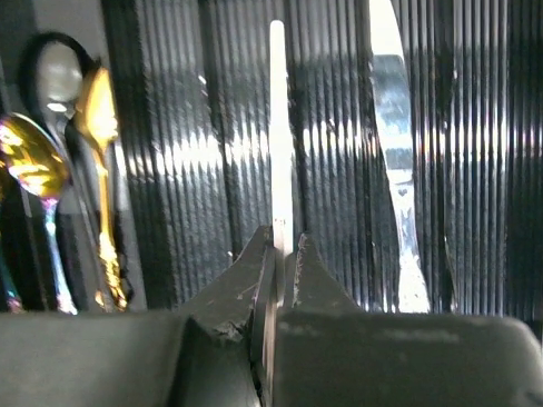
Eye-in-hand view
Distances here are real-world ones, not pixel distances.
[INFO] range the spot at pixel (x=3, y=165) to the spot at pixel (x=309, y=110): 18.2 centimeters.
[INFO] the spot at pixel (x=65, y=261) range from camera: 28.6 centimeters.
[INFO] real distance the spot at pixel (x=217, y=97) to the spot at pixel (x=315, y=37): 6.5 centimeters.
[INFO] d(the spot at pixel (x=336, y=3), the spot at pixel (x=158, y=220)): 16.4 centimeters.
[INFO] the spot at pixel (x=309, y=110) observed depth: 25.1 centimeters.
